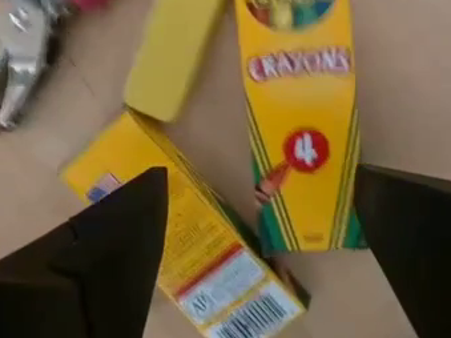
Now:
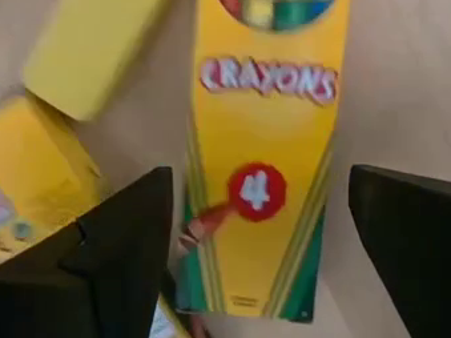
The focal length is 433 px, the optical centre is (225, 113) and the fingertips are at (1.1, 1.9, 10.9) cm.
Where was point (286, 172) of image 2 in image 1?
[325, 131]
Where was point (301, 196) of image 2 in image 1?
[341, 147]
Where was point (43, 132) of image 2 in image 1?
[143, 134]
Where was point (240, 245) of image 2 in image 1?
[301, 194]
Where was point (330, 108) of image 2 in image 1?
[349, 76]
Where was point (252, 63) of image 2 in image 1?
[284, 55]
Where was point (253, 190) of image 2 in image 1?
[303, 150]
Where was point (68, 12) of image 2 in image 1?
[148, 48]
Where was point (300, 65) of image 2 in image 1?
[319, 49]
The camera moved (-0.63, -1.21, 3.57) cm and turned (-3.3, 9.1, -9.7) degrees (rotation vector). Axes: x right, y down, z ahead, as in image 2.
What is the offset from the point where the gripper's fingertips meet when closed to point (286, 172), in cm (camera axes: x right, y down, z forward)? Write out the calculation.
In image 1: (325, 131)
Lens distortion: small
Corrected for the turn = (325, 131) rotated by (3.3, -9.1, 9.7) degrees = (253, 116)
Disparity in y = 116 − 172 = -56 px
Pixels from centre = 116 − 113 = 3 px
Depth = (focal length × move down − pixels from centre × move ahead) / disparity = (433 × (-1.21) − 3 × 3.57) / (-56) = (-523.93 − 10.71) / (-56) = -534.64 / (-56) = 9.5 cm
Right of the camera = (x − centre x) × depth / focal length = (286 − 225) × 9.5 / 433 = 1.3 cm
Down from the camera = (y − centre y) × depth / focal length = (172 − 113) × 9.5 / 433 = 1.3 cm
Offset = (right, down, depth) − fingertips = (1.3, 1.3, 9.5) − (1.1, 1.9, 10.9) = (0.2, -0.6, -1.4) cm
Would closing now pinch that exact spot? yes
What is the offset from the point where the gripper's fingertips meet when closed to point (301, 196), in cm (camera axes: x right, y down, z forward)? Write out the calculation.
In image 1: (341, 147)
Lens distortion: small
Corrected for the turn = (341, 147) rotated by (3.3, -9.1, 9.7) degrees = (265, 134)
Disparity in y = 134 − 196 = -62 px
Pixels from centre = 134 − 113 = 21 px
Depth = (focal length × move down − pixels from centre × move ahead) / disparity = (433 × (-1.21) − 21 × 3.57) / (-62) = (-523.93 − 74.97) / (-62) = -598.9 / (-62) = 9.7 cm
Right of the camera = (x − centre x) × depth / focal length = (301 − 225) × 9.7 / 433 = 1.7 cm
Down from the camera = (y − centre y) × depth / focal length = (196 − 113) × 9.7 / 433 = 1.9 cm
Offset = (right, down, depth) − fingertips = (1.7, 1.9, 9.7) − (1.1, 1.9, 10.9) = (0.6, 0.0, -1.2) cm
Would closing now pinch that exact spot? yes
